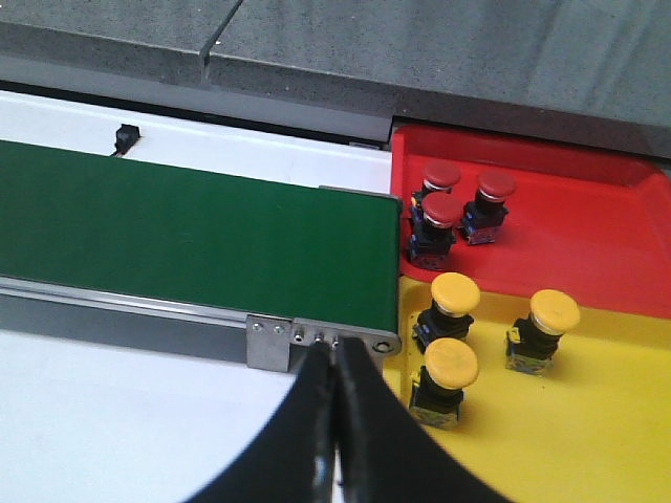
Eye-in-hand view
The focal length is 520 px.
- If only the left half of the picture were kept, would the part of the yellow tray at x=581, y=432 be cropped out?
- Yes.
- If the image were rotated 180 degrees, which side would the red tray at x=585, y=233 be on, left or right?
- Left.
